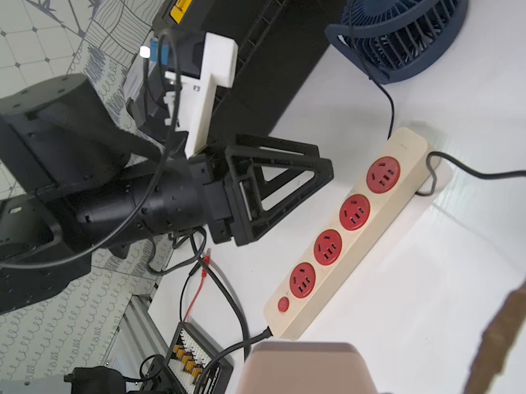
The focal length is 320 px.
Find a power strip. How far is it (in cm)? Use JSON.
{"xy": [380, 194], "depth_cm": 32.8}
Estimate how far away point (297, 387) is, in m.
0.081
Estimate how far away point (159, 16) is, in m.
0.505
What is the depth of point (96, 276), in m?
0.658
